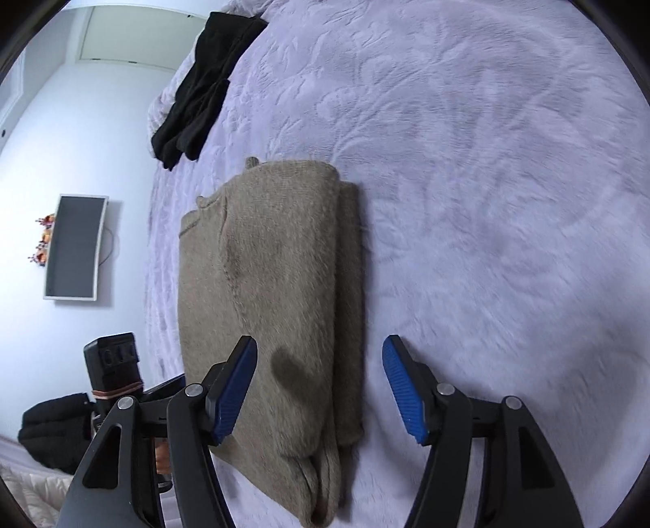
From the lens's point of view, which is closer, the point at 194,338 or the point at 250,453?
the point at 250,453

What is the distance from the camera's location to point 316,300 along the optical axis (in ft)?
0.361

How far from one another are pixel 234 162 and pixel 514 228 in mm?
248

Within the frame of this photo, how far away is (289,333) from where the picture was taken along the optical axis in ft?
0.383

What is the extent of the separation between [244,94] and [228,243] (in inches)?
9.05

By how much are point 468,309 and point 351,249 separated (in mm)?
60

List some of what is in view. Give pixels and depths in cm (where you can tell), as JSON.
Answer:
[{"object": "screen", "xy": [75, 247]}, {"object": "black garment", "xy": [202, 81], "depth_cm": 36.1}]

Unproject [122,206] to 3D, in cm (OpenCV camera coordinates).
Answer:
(-140.2, -48.1, 132.1)

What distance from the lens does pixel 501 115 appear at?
2.52 inches

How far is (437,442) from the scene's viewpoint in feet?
0.162

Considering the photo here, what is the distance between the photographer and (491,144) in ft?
0.229

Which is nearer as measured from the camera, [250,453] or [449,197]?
[449,197]

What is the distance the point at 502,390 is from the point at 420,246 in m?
0.067

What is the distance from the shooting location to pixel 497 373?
0.068 m

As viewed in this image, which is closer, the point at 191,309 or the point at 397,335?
the point at 397,335

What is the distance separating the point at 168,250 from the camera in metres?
0.443

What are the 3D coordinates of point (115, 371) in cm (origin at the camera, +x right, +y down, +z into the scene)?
(-22.1, 10.6, 18.9)

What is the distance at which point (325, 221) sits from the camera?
4.37 inches
